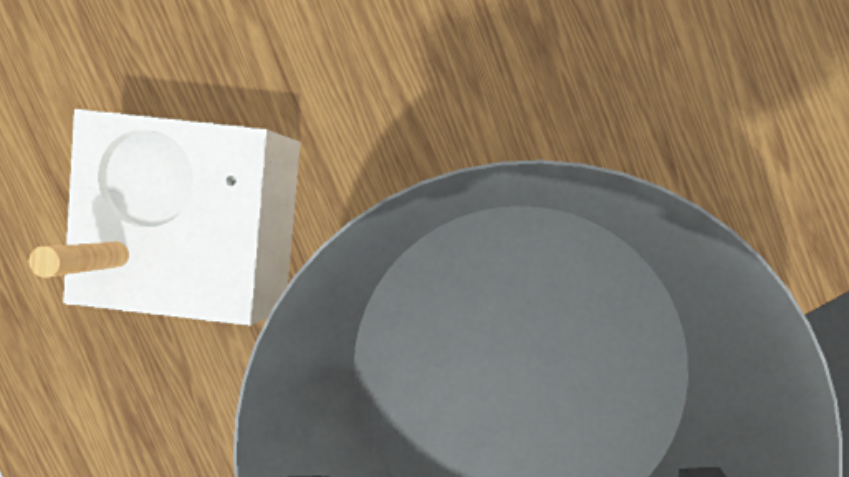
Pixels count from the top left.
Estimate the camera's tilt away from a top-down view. approx. 7 deg
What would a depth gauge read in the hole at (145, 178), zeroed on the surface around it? approx. 0.7 centimeters
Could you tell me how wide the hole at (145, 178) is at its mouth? approx. 4.6 centimeters
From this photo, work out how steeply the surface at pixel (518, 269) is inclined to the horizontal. approx. 0 deg
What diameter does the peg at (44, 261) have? approx. 1.2 centimeters
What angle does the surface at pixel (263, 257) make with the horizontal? approx. 89 deg
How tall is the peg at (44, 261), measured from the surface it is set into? approx. 5.1 centimeters
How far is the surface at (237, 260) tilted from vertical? approx. 90 deg
